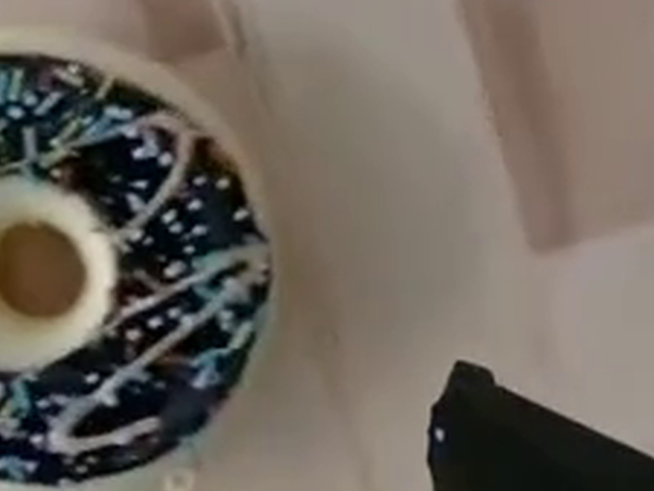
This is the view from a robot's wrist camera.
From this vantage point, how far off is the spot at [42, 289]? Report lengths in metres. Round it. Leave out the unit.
0.16
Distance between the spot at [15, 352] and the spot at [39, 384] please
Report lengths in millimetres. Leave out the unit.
7
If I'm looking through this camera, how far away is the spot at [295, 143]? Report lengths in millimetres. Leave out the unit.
190
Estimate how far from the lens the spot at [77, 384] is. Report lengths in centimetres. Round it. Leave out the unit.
16
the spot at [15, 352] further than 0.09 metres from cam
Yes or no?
Yes.
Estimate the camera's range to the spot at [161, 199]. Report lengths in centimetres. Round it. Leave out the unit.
16
